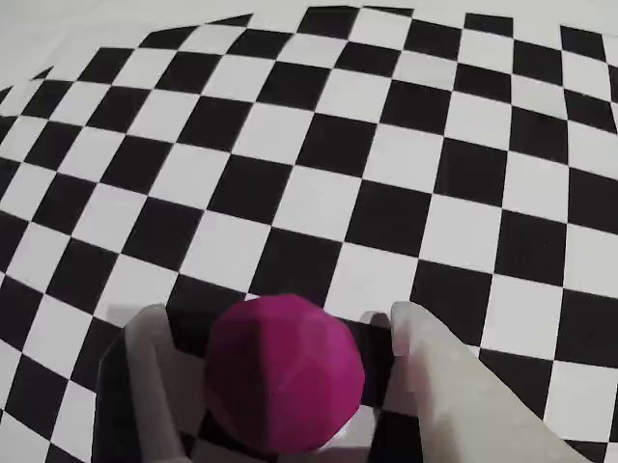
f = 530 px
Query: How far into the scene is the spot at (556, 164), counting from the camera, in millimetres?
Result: about 149 mm
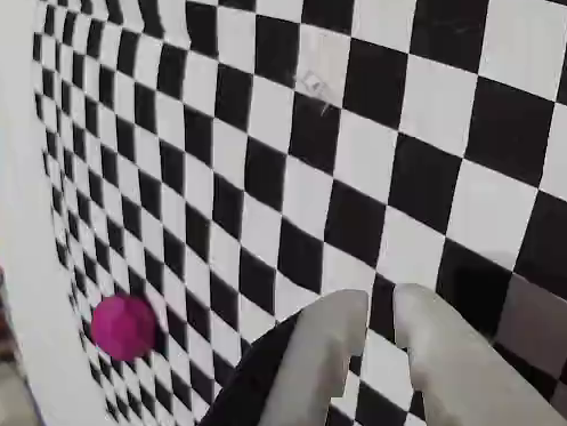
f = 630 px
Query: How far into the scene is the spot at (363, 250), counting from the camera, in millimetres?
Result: about 173 mm
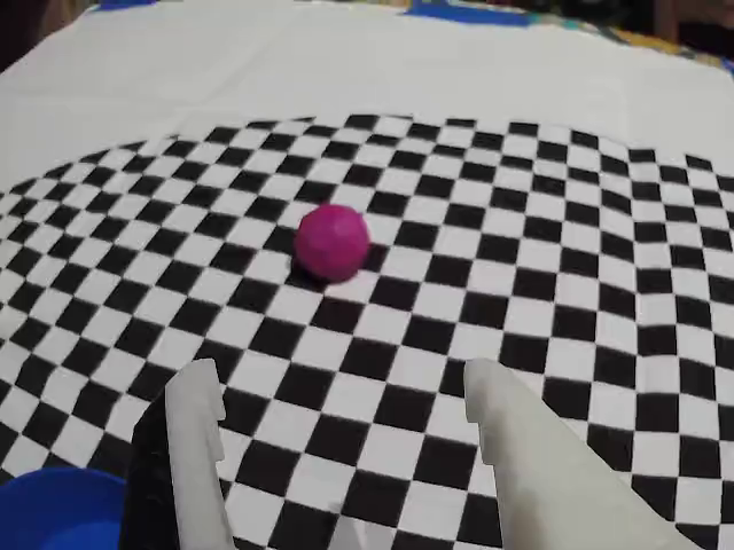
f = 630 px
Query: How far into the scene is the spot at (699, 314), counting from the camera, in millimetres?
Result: about 270 mm
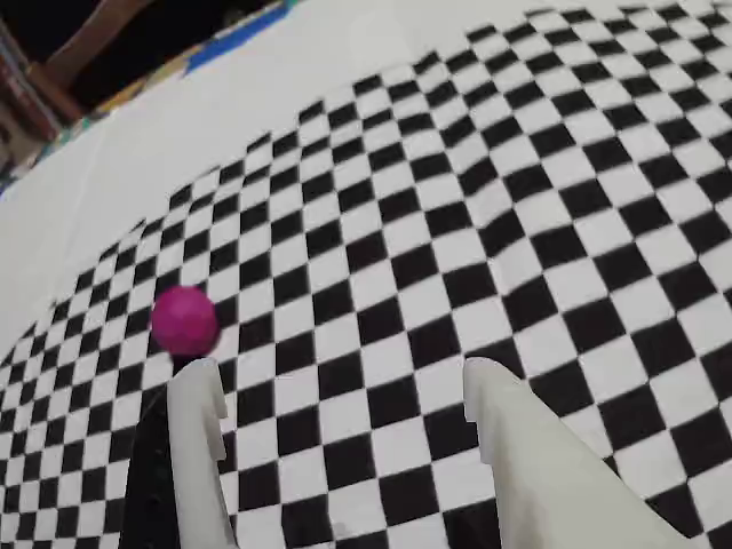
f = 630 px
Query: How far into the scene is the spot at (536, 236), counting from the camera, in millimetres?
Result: about 255 mm
